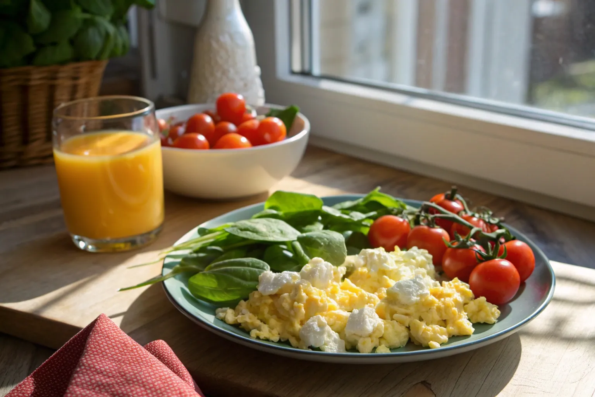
Does the point at (x=540, y=130) appear closer to the camera than the teal ceramic plate located at (x=409, y=352) in this picture? Answer: No.
I'm trying to figure out if the plate of breakfast food located at (x=357, y=278) or the bowl of cherry tomatoes located at (x=229, y=146) is closer to the camera. Which? Answer: The plate of breakfast food.
Check which of the point at (x=36, y=36) and the red cherry tomato located at (x=495, y=281) is farther from the camera. Answer: The point at (x=36, y=36).
Camera distance of the white ceramic bowl located at (x=231, y=162)? Answer: 849 millimetres.
Is the camera closer to the glass of orange juice located at (x=109, y=172) than to the point at (x=438, y=311)? Answer: No.
Not the pixel distance, the real one: how far is the bowl of cherry tomatoes located at (x=229, y=146) from the red cherry tomato located at (x=495, y=281)? Answer: 293 millimetres.
